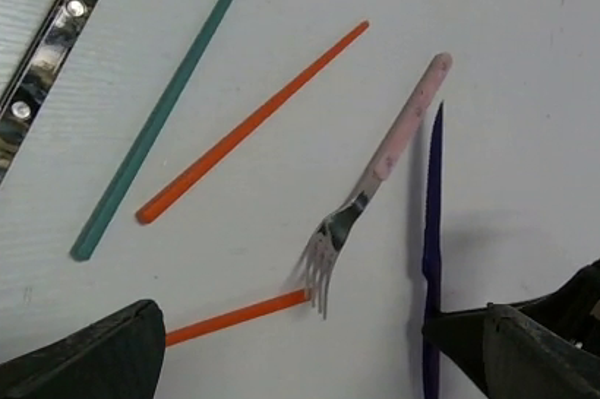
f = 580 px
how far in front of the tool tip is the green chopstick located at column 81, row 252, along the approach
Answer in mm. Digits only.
69
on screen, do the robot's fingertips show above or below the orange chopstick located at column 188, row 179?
below
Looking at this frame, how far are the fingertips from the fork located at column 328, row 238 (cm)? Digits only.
19.4
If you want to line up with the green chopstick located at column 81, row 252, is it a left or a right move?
left
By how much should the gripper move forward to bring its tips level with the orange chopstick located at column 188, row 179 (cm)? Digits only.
11.7
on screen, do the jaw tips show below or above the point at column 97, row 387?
above
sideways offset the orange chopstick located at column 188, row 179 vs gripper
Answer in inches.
2.7 to the left
